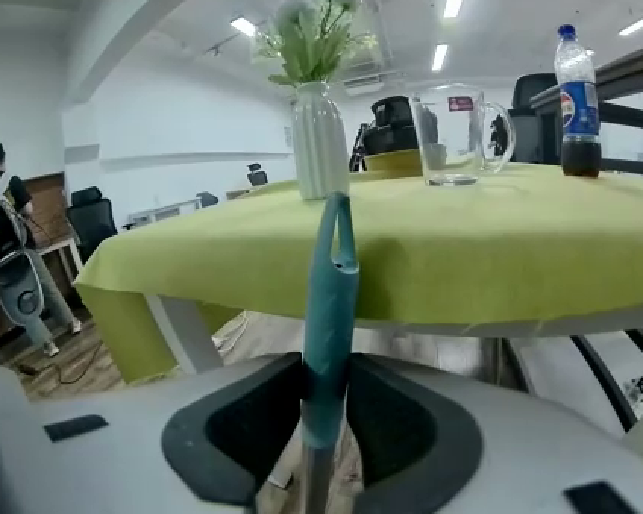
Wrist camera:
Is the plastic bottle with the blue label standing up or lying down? Standing upright
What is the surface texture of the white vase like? The vase has vertical ridges running along its sides.
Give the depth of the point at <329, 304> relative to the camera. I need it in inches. 3.6
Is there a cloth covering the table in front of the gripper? Yes, there is
